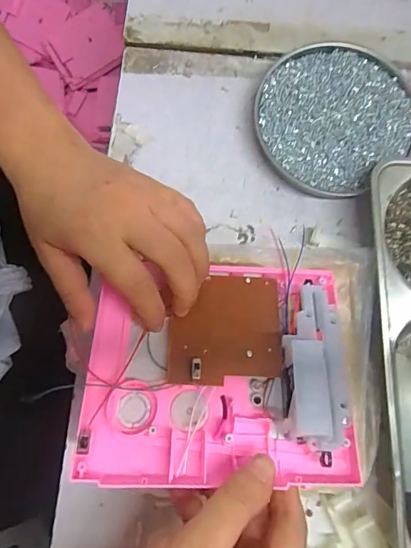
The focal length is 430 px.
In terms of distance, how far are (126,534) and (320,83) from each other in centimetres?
37.1

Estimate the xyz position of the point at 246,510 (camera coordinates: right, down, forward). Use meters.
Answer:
(0.021, 0.113, 0.232)

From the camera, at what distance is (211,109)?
1.182 feet

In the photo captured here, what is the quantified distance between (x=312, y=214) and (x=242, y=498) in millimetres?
210

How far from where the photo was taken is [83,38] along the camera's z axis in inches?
34.53

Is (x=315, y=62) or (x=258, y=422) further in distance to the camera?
(x=315, y=62)

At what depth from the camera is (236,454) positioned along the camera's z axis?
27.0 cm

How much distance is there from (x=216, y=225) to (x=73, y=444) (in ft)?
0.635

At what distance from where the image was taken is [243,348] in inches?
11.27

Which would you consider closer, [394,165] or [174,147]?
[394,165]

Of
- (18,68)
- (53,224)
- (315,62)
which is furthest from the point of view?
(315,62)

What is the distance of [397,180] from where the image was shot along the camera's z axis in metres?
0.309

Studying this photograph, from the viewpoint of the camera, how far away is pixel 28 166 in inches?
10.60

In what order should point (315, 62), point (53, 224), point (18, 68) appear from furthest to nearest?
1. point (315, 62)
2. point (18, 68)
3. point (53, 224)

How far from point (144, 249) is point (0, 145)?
0.122m

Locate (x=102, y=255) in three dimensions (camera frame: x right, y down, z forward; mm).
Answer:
(-60, -14, 253)

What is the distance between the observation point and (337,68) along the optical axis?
1.108 feet

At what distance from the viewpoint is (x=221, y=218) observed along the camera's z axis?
13.75 inches

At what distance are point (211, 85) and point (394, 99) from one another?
158 mm

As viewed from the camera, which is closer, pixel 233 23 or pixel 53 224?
pixel 53 224

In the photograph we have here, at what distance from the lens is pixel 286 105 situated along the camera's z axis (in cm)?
33.5

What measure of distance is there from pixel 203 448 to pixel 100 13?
93.1 cm

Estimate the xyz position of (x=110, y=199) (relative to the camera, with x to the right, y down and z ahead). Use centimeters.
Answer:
(-5.7, -4.8, 25.5)
